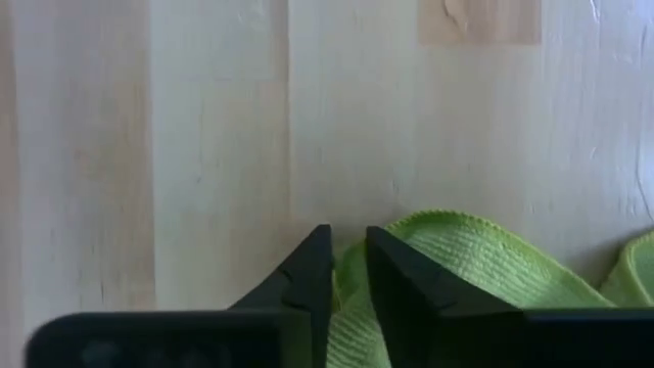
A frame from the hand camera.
Measured from the camera, pixel 584,109 is 11.2 cm away.
The estimated depth of the lime green towel near 480,268 from the camera is 10.5 cm.
Between the lime green towel near 480,268 and pixel 482,263, the distance is 0.2 cm.
The estimated depth of pixel 339,342 from the camera is 10.3 cm.
The distance between the lens and pixel 437,162 is 11.2 cm.
Going straight from pixel 437,162 to pixel 234,76 covers 7.4 cm.
Going straight from pixel 515,256 to pixel 339,342 covers 6.3 cm.
